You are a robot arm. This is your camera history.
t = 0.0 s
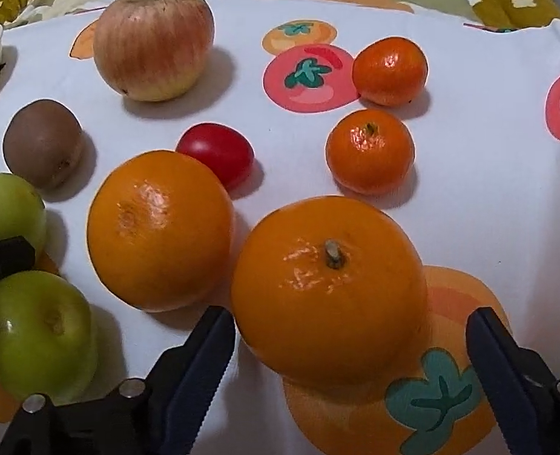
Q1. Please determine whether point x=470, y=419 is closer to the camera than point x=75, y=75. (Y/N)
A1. Y

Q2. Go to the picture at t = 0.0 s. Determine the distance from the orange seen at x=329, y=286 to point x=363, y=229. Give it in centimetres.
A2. 1.9

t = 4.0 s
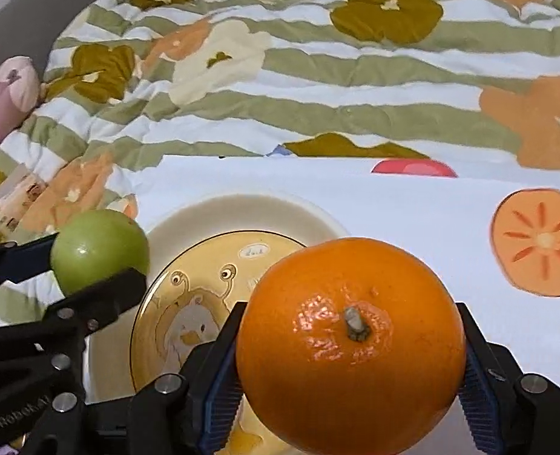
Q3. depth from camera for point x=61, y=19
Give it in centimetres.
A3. 98.9

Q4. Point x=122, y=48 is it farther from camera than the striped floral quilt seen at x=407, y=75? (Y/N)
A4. Y

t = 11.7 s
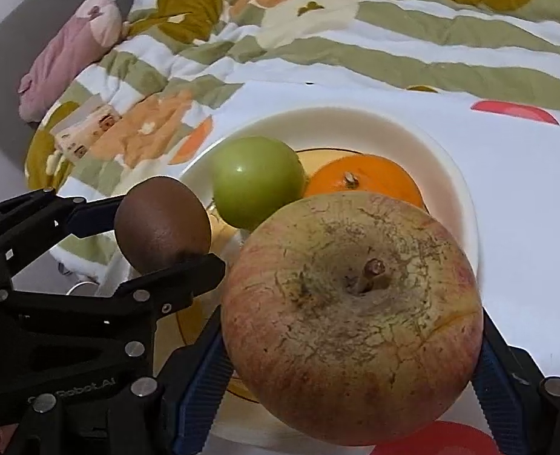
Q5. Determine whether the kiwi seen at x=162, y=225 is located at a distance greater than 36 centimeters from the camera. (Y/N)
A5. N

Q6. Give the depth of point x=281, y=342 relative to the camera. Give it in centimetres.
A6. 7.4

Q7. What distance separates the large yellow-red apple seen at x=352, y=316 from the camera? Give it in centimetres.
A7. 7.3

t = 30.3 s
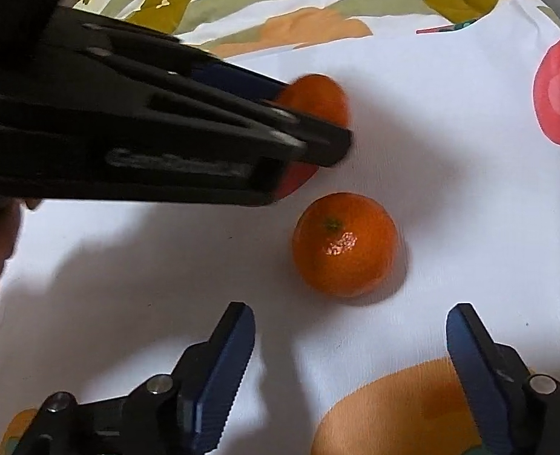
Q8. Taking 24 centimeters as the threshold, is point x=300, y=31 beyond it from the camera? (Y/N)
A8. Y

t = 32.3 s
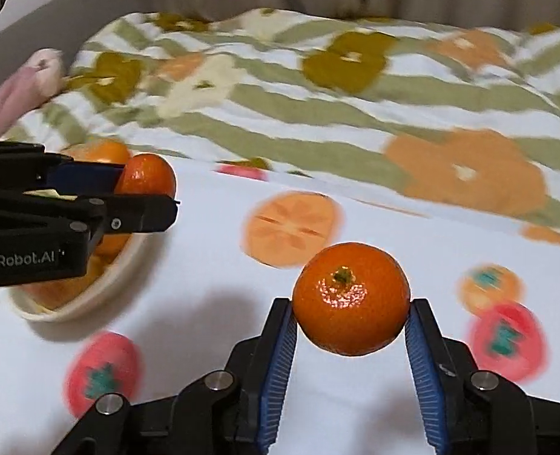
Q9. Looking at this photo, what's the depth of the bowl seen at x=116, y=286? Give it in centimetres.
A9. 29.8

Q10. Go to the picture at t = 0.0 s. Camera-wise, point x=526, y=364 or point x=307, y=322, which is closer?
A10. point x=526, y=364

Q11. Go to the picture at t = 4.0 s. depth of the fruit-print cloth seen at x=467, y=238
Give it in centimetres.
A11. 22.1

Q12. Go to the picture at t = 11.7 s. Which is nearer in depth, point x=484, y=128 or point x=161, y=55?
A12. point x=484, y=128

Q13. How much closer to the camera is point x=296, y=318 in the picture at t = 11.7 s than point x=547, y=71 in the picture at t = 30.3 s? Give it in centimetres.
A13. 6.7

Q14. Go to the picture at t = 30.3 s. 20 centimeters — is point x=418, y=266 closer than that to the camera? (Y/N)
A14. Y

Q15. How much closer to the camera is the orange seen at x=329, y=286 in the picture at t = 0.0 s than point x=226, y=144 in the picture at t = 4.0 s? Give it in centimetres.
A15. 54.4

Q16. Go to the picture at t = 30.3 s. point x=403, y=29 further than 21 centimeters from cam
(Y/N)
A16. Y

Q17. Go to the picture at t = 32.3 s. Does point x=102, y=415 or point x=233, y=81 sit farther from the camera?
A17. point x=233, y=81

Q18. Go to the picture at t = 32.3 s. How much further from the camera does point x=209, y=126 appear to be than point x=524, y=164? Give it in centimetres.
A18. 30.6

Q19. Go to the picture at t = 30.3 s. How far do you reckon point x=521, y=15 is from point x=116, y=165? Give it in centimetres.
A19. 22.6

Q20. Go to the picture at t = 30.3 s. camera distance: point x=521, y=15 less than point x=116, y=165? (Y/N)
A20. N

